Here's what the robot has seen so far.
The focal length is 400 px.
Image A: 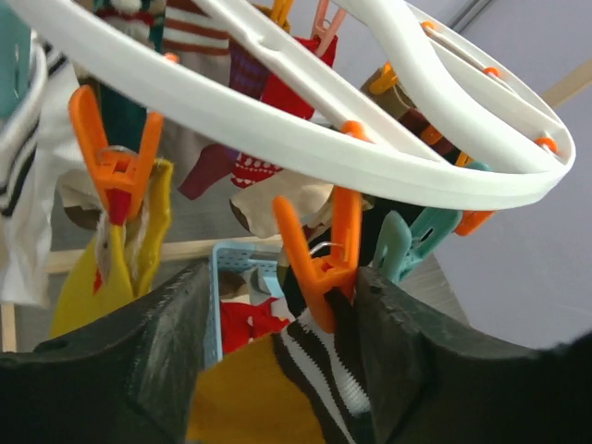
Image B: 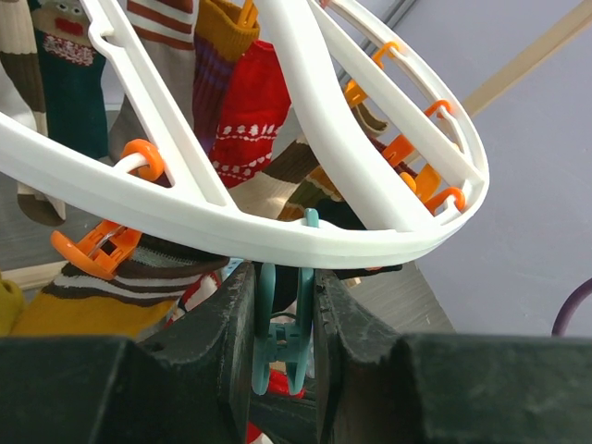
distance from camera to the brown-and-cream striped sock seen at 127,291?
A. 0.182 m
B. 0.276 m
A

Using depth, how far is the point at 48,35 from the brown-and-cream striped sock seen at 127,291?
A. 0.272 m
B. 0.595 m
A

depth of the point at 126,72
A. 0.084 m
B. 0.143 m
B

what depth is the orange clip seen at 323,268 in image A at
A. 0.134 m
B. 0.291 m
A

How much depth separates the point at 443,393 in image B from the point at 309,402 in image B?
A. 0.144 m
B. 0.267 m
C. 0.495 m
A

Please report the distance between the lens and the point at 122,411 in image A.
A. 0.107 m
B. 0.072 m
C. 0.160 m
B

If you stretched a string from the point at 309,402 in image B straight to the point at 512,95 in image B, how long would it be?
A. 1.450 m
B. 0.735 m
B

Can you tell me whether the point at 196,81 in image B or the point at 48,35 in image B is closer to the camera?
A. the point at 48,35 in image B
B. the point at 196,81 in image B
A

